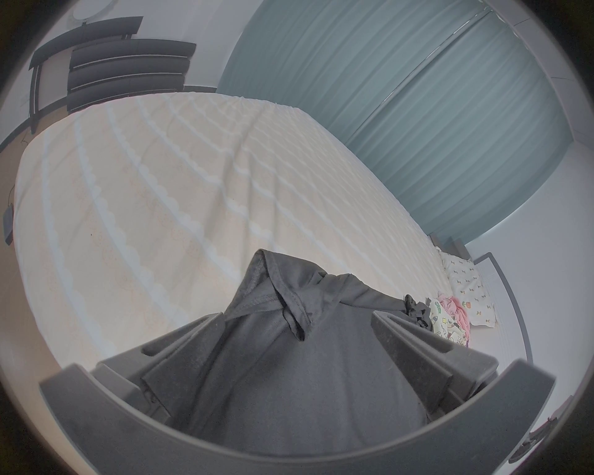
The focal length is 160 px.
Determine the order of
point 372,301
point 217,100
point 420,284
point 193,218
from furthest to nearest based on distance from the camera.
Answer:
point 420,284
point 217,100
point 372,301
point 193,218

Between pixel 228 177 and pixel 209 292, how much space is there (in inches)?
7.43

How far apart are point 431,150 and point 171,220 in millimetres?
1722

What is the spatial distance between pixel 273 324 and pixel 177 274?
0.115m

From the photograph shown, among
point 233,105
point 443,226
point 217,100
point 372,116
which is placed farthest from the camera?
point 443,226

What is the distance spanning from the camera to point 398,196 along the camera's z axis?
136.5 cm

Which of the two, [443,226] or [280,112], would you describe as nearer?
[280,112]

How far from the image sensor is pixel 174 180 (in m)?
0.190

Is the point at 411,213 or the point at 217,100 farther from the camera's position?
the point at 411,213

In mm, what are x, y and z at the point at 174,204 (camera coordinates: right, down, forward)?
(-158, -43, 175)

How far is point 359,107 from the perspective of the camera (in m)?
1.078

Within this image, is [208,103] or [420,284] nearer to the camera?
[208,103]

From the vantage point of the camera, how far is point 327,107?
1.181 m

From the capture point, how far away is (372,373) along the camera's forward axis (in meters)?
0.195

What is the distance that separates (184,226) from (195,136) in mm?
225

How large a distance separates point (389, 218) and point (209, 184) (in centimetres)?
70.7

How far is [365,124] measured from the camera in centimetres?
113.3

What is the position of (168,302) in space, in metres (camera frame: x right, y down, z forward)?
(-0.123, 0.063, 0.122)

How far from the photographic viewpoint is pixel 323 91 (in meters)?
1.103

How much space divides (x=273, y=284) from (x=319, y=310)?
67 mm

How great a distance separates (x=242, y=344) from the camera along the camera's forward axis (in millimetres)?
132

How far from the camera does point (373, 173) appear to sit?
4.438 ft

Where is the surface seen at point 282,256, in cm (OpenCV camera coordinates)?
(-1.8, 2.5, 20.6)
